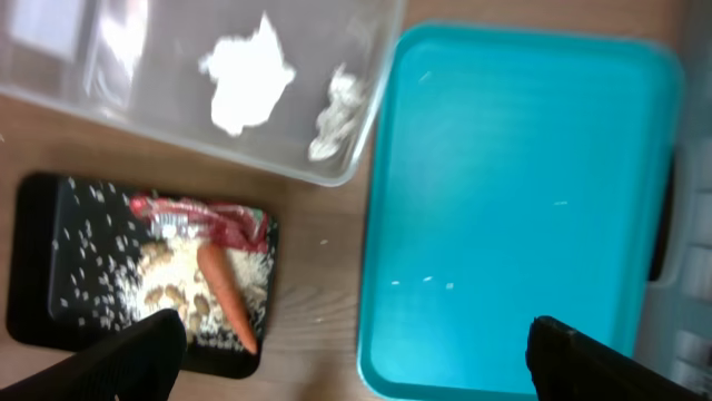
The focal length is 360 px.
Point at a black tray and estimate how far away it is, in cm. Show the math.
Location: (42, 323)
Edges: (65, 349), (89, 180)
Span in pixels = √((89 − 65)² + (349 − 180)²) = 171 px
True span ≈ 19.4 cm
Distance = focal length × true span / span in pixels = 360 × 19.4 / 171 = 40.8 cm
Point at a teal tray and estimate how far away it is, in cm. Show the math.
Location: (530, 115)
Edges: (369, 205), (654, 232)
Span in pixels = √((654 − 369)² + (232 − 205)²) = 286 px
True span ≈ 31.0 cm
Distance = focal length × true span / span in pixels = 360 × 31.0 / 286 = 39.0 cm
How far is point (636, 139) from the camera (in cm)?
38.9
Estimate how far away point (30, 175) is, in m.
0.372
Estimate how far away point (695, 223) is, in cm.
34.8
